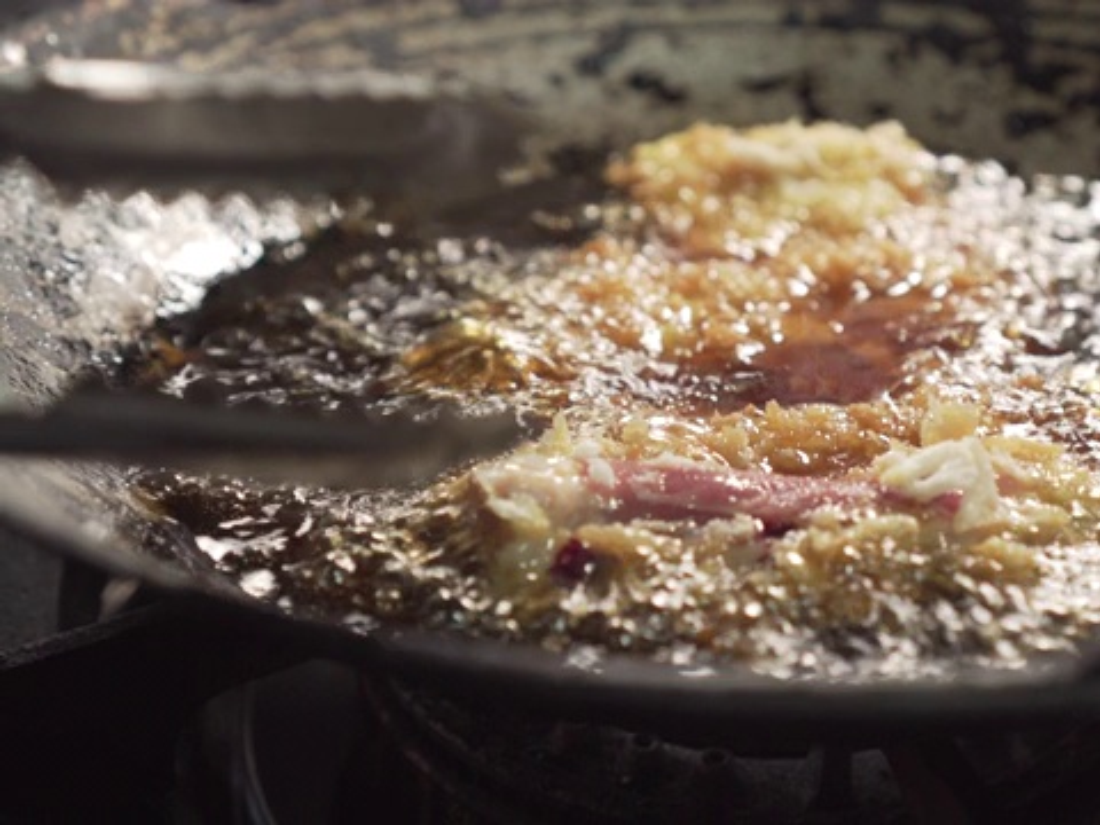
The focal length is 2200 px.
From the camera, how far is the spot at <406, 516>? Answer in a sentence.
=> Relative to the camera, the spot at <406, 516> sits at a depth of 15.7 inches.
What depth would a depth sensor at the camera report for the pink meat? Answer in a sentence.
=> The distance from the camera to the pink meat is 15.3 inches.
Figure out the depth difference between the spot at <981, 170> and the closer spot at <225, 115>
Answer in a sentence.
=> The depth of the spot at <981, 170> exceeds that of the spot at <225, 115> by 3.1 inches.
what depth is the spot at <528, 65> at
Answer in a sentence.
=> Along the camera's viewing axis, the spot at <528, 65> is 22.2 inches out.
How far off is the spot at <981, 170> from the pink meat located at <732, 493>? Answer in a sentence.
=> The real-world distance between the pink meat located at <732, 493> and the spot at <981, 170> is approximately 7.1 inches.
